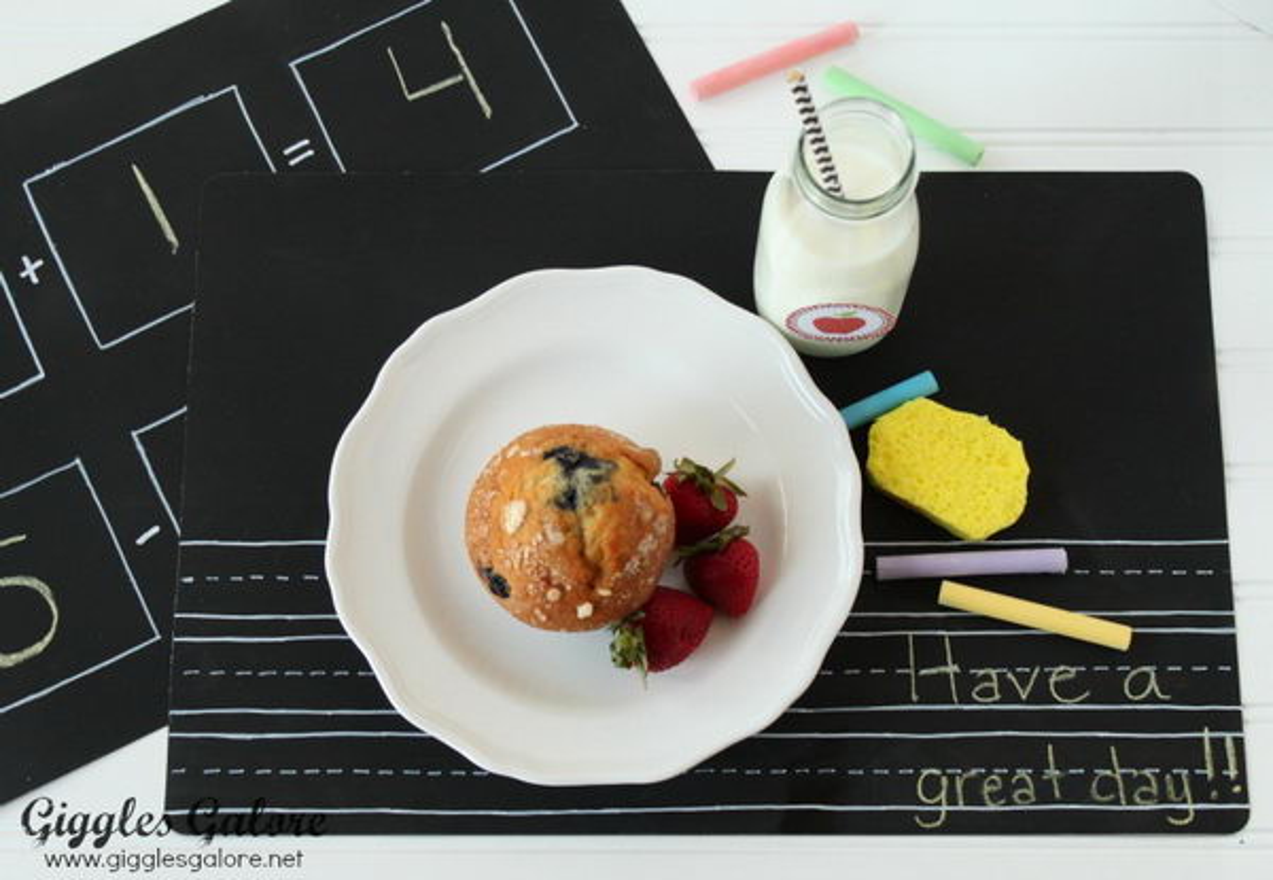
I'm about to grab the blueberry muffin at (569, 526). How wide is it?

7.9 cm

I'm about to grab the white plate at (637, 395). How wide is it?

21.3 cm

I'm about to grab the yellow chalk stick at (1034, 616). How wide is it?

1.1 cm

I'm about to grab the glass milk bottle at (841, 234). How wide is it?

6.4 cm

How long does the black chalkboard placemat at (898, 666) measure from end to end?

44.4 cm

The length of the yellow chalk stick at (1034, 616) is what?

8.1 cm

